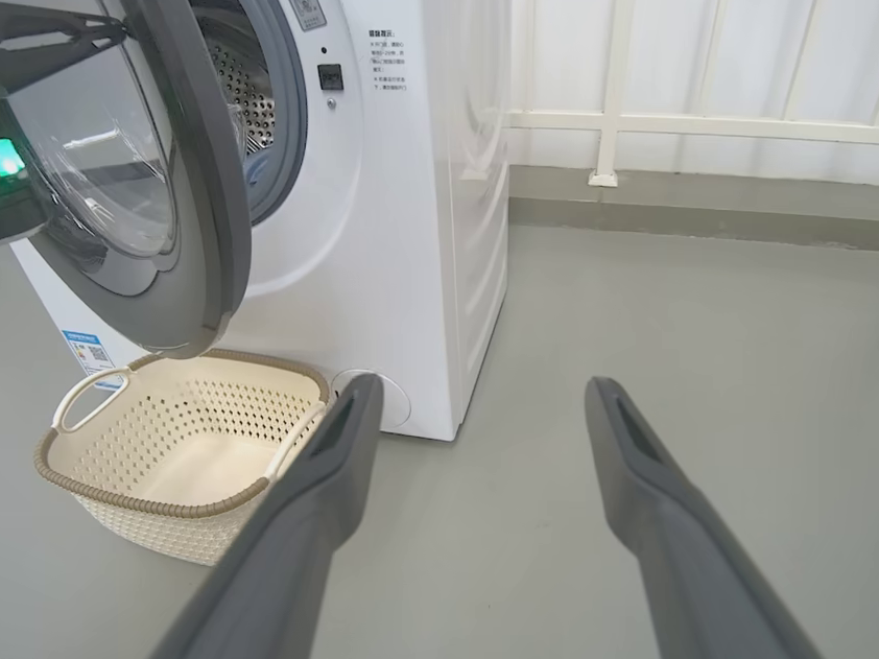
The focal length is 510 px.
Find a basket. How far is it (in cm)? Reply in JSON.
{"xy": [169, 462], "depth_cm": 64.8}
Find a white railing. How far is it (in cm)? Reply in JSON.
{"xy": [610, 120], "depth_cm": 109.1}
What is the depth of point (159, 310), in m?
0.437
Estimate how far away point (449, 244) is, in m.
0.519
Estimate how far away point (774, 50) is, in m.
1.033
